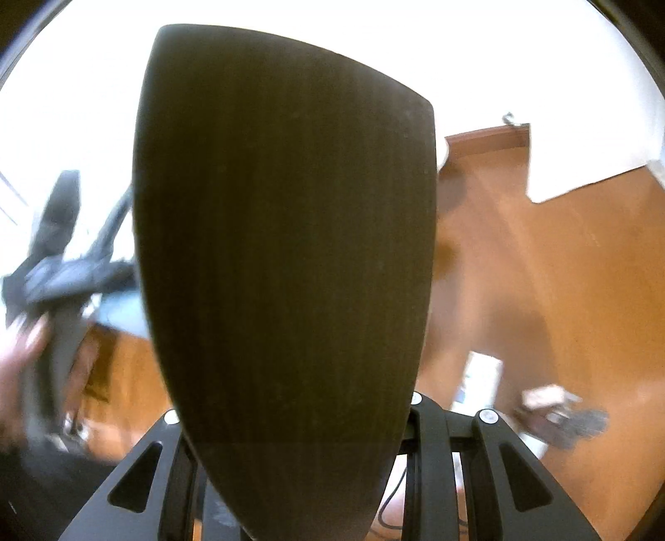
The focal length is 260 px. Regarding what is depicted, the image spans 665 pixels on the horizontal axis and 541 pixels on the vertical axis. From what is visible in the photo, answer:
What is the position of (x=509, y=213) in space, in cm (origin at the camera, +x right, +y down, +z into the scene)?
(43.7, -16.3, 49.1)

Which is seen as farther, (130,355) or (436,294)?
(130,355)

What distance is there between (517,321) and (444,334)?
0.151 m

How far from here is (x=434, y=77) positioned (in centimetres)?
44.0

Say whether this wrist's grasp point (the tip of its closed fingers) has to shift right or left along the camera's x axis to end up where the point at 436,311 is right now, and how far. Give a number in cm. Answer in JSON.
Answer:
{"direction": "right", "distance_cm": 21.0}

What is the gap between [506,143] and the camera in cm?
55.8

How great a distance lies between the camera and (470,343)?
16.03 inches

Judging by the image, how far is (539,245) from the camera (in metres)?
0.422

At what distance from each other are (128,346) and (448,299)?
1355 mm

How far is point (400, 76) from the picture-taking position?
1.478ft

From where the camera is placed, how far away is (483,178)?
1.869 feet

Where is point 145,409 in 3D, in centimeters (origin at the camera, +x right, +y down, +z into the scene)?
(-73.8, 51.7, 73.9)

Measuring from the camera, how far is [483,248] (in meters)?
0.485

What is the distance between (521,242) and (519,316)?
0.176 metres

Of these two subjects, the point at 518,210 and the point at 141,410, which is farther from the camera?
the point at 141,410

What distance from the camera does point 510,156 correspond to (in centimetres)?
56.2

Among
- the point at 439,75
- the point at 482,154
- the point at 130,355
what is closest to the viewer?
the point at 439,75

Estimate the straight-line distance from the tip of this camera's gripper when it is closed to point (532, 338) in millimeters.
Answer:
443

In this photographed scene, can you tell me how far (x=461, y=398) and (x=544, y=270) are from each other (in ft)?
1.047

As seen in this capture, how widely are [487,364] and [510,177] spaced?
509 mm

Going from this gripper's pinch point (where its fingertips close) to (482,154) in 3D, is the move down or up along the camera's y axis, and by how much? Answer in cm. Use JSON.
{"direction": "up", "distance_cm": 42.6}

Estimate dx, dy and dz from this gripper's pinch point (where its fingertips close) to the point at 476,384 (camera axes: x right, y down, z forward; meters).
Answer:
(0.256, 0.142, 0.237)

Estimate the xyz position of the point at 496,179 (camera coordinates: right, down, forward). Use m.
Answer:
(0.457, -0.276, 0.551)

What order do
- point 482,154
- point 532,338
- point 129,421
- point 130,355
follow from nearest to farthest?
point 532,338, point 482,154, point 129,421, point 130,355

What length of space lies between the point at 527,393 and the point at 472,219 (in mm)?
406

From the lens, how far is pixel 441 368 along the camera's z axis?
0.410 m

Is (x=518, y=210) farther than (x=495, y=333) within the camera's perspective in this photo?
Yes
